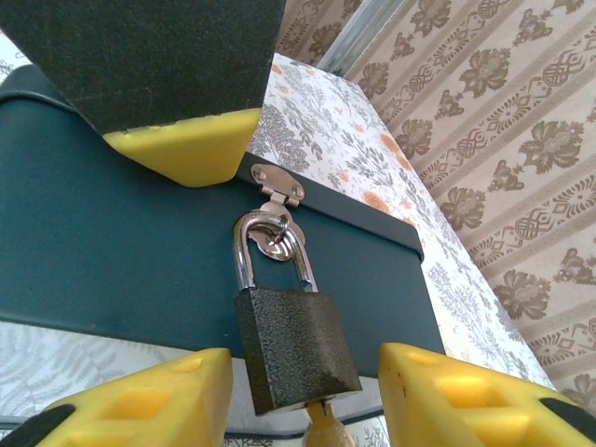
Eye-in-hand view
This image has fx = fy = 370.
(1) How far off is the silver shackle at (264, 221) from whoever took this picture, in cm?
Solution: 11.7
(2) Determine the physical width of the padlock at (296, 353). Use cm.
Solution: 2.6
(3) Depth reading at the padlock at (296, 353), in cm?
Solution: 8.4
